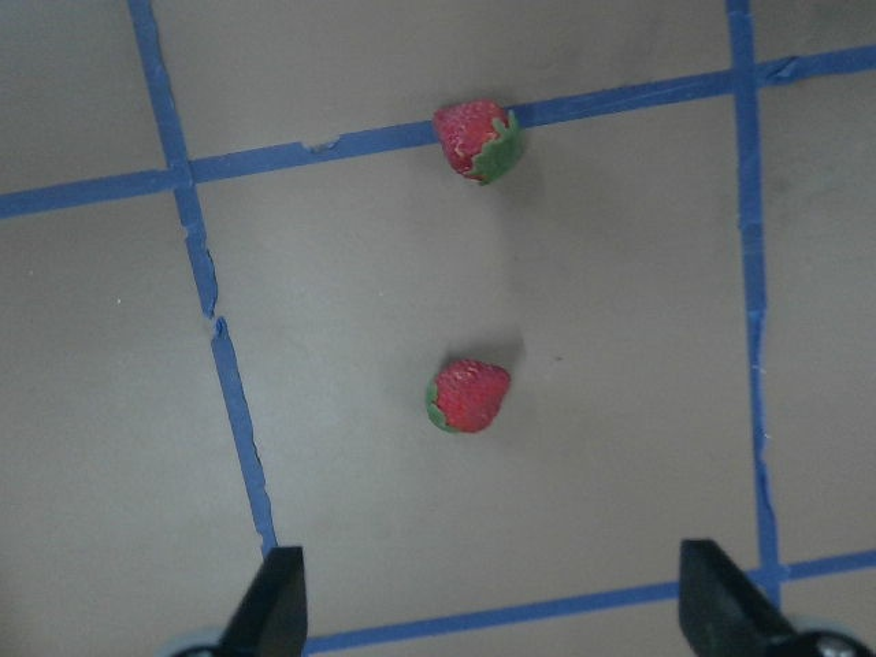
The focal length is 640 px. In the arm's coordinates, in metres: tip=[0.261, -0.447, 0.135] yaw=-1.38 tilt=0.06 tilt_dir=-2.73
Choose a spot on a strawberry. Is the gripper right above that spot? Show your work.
Strawberry: at (482, 143)
Spot straight below the gripper: (467, 423)
Gap right in the image ≈ 0.008 m
Gap up in the image ≈ 0.115 m
Image right, in the arm's axes = (cos(yaw), sin(yaw)) = (cos(-1.38), sin(-1.38)) = (0.190, -0.982)
Image up, in the arm's axes = (-sin(yaw), cos(yaw)) = (0.982, 0.190)
Move = gap right * image right + gap up * image up = 0.008 * (0.190, -0.982) + 0.115 * (0.982, 0.190) = (0.114, 0.014) m
Goal = tip + move = (0.261, -0.447) + (0.114, 0.014) = (0.375, -0.433) m
Distance to move = sqrt(0.114^2 + 0.014^2) = 0.115 m
Lined up (within 0.02 m)? 0.115 >= 0.02, so no
